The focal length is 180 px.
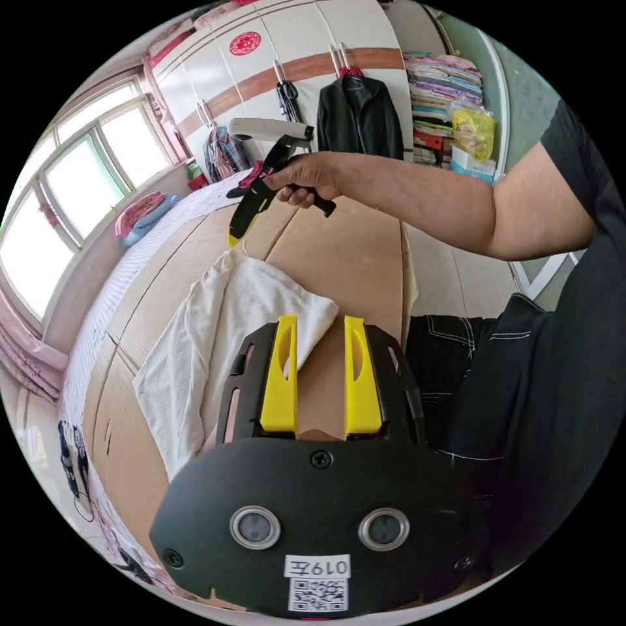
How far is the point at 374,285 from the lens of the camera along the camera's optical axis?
11.72 inches

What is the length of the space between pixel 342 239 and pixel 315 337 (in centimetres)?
24.5

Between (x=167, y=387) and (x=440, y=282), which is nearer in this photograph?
(x=167, y=387)

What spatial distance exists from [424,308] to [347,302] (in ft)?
3.169

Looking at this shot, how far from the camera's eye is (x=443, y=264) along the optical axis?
114.0 centimetres

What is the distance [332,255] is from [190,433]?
40.1 cm

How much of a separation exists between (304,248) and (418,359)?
31.4 cm

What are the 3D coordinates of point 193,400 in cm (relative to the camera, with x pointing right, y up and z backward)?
(-18.7, -12.7, -22.9)

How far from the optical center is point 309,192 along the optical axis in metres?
0.243

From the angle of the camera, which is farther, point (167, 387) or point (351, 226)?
point (351, 226)

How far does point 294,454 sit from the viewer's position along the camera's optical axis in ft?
0.157

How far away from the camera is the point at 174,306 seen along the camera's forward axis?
0.408 m

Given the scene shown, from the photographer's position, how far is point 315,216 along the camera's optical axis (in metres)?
0.456

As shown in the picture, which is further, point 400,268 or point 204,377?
point 400,268

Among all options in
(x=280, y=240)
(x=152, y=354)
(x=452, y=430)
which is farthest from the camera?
(x=280, y=240)

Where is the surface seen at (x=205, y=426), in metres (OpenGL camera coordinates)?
(-0.160, -0.158, -0.211)

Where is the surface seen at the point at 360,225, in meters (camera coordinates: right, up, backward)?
(0.105, 0.216, -0.394)

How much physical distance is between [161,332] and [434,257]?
1611 mm

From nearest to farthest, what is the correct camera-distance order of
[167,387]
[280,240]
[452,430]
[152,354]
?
[452,430] → [167,387] → [152,354] → [280,240]

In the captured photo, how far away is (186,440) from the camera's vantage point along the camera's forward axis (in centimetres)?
19.8

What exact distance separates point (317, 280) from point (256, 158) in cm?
239.3

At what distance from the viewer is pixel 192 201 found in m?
1.206

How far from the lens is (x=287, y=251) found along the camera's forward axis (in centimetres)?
39.7
